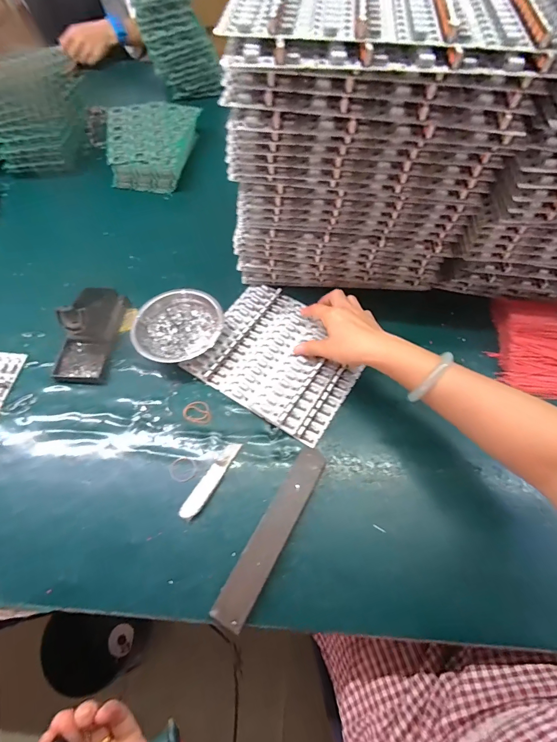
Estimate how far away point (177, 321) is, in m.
0.510
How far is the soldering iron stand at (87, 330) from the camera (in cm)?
51.4
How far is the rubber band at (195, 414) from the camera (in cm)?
48.3
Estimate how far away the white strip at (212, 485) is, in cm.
43.4
